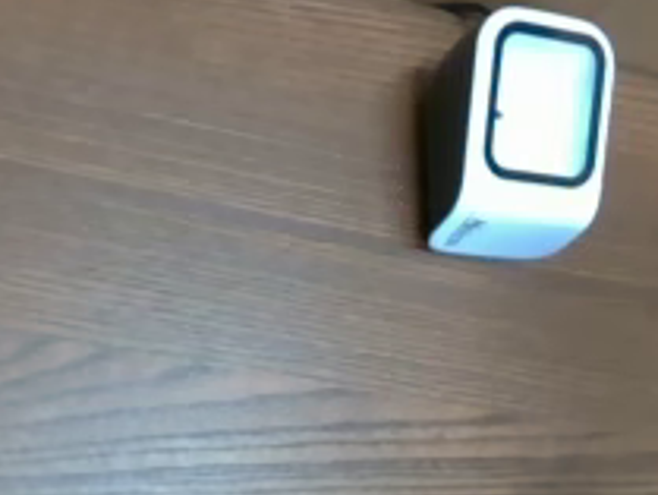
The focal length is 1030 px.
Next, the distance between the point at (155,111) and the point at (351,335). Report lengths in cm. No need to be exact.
16 cm
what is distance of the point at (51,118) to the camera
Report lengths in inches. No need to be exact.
22 in
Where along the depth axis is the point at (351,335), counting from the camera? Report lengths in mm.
577 mm
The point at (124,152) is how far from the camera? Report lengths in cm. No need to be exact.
56 cm
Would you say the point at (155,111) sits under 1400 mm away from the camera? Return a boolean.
true
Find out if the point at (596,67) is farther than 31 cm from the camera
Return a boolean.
true
